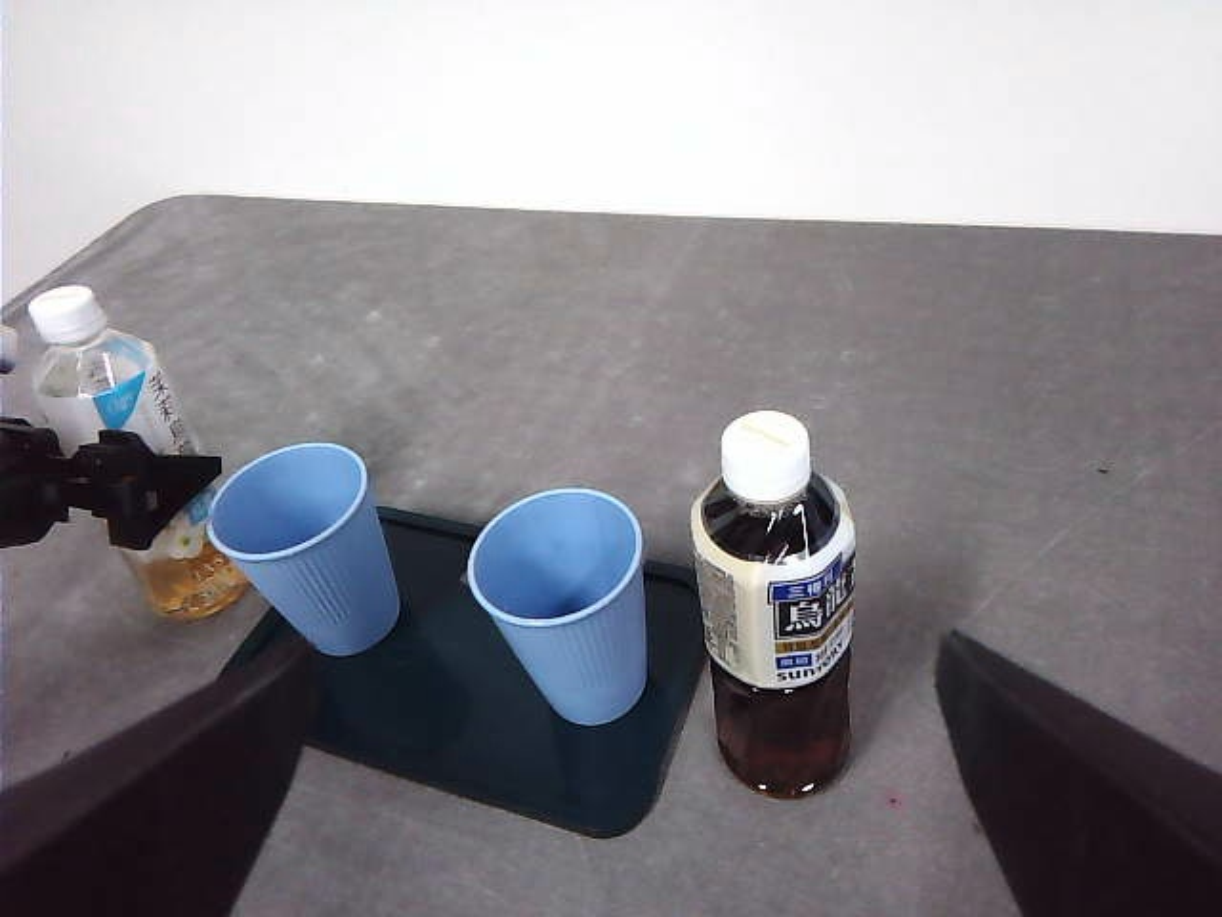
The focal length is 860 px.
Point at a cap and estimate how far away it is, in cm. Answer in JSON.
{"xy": [766, 444], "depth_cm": 29.6}
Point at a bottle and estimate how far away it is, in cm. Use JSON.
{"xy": [774, 535], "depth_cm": 30.3}
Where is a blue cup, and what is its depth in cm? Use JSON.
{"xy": [294, 516], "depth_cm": 49.5}
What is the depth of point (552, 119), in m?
0.811
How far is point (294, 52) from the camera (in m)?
0.845
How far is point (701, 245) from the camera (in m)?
0.787
